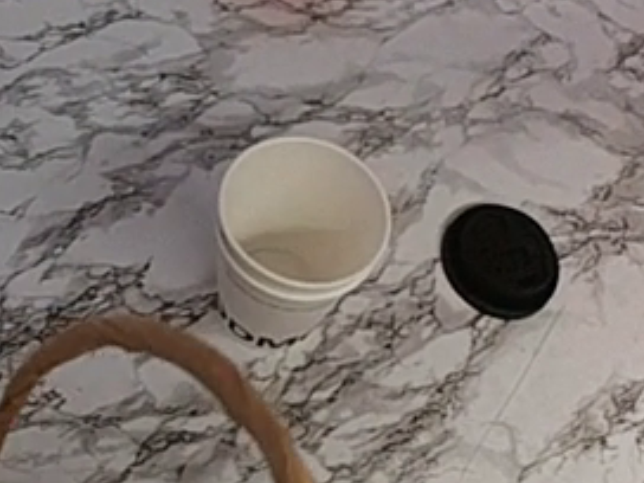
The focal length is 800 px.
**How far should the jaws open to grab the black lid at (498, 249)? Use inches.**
3.5 in

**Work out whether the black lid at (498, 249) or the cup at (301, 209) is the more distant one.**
The black lid

